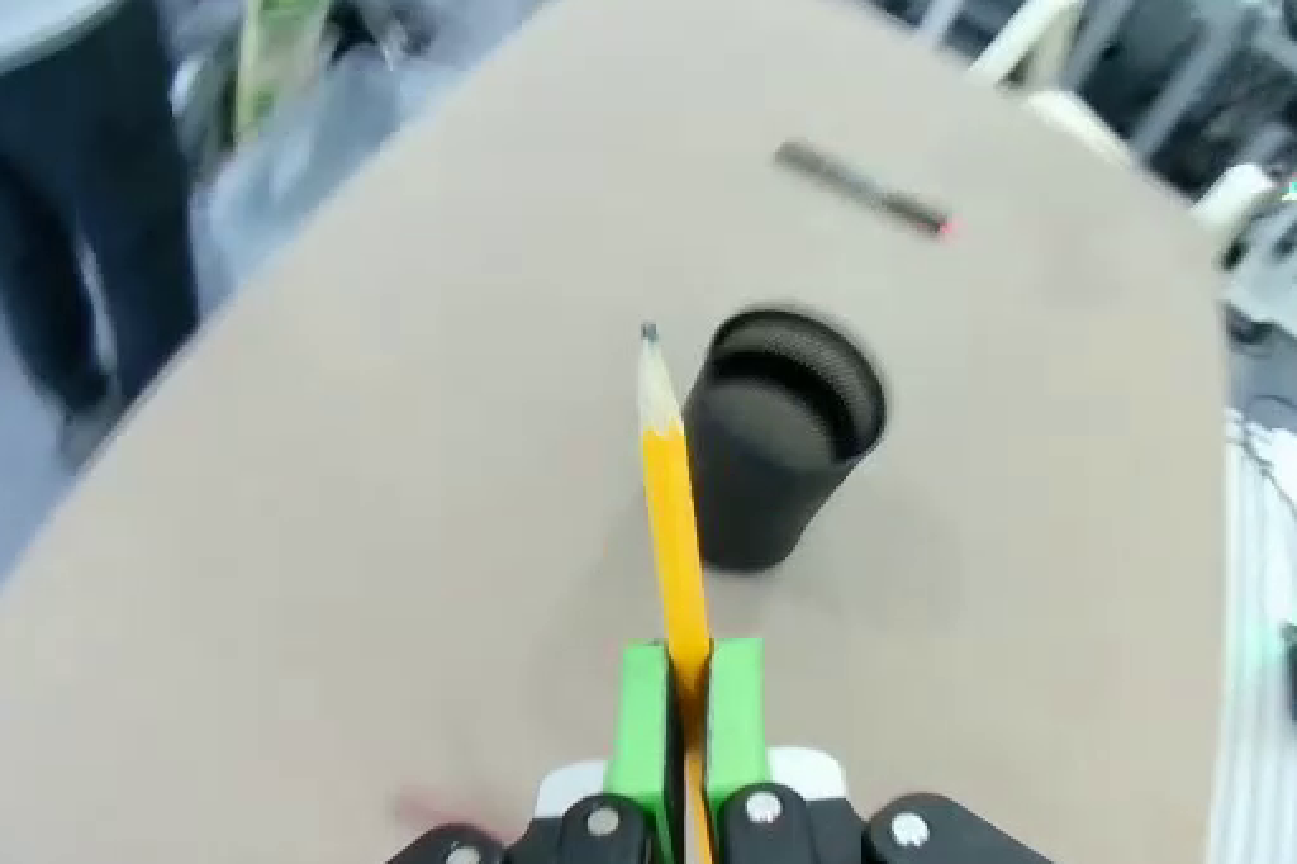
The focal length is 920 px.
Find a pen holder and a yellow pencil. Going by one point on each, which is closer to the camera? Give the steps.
Pen holder: at (789, 399), depth ≈ 42.5 cm
Yellow pencil: at (670, 497), depth ≈ 13.5 cm
Depths: 13.5 < 42.5
Closer: yellow pencil
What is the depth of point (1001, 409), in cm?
54.6
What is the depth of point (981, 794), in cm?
40.9
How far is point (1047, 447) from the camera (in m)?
0.542
